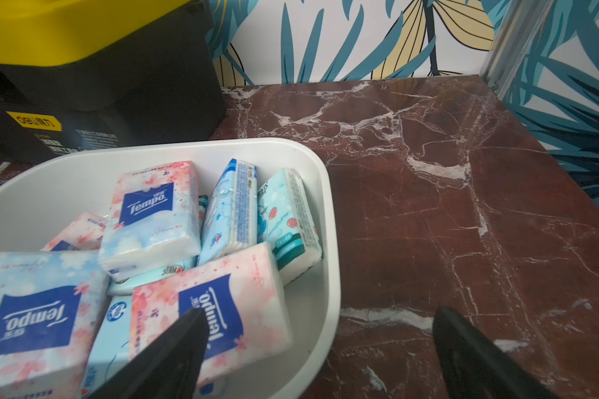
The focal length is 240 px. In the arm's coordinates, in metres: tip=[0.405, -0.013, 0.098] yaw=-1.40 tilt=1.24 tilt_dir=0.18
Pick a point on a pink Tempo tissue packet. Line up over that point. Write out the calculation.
Pink Tempo tissue packet: pixel (233, 286)
Going straight down, the gripper lands at: (321, 334)
Error right in the image ≈ -0.047 m
Error up in the image ≈ 0.021 m
Image right, in the arm's axes = (cos(yaw), sin(yaw)) = (cos(-1.40), sin(-1.40)) = (0.170, -0.985)
Image up, in the arm's axes = (-sin(yaw), cos(yaw)) = (0.985, 0.170)
Move = error right × image right + error up × image up = -0.047 × (0.170, -0.985) + 0.021 × (0.985, 0.170) = (0.013, 0.050) m
Goal = tip + move = (0.405, -0.013) + (0.013, 0.050) = (0.418, 0.037) m
Distance to move = √(0.013² + 0.050²) = 0.052 m
Lined up already (within 0.02 m)? 0.052 ≥ 0.02, so no
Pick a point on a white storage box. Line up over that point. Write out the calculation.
White storage box: pixel (68, 185)
Going straight down, the gripper lands at: (321, 334)
Error right in the image ≈ -0.210 m
Error up in the image ≈ 0.105 m
Image right, in the arm's axes = (cos(yaw), sin(yaw)) = (cos(-1.40), sin(-1.40)) = (0.170, -0.985)
Image up, in the arm's axes = (-sin(yaw), cos(yaw)) = (0.985, 0.170)
Move = error right × image right + error up × image up = -0.210 × (0.170, -0.985) + 0.105 × (0.985, 0.170) = (0.068, 0.225) m
Goal = tip + move = (0.405, -0.013) + (0.068, 0.225) = (0.473, 0.212) m
Distance to move = √(0.068² + 0.225²) = 0.235 m
Lined up already (within 0.02 m)? 0.235 ≥ 0.02, so no
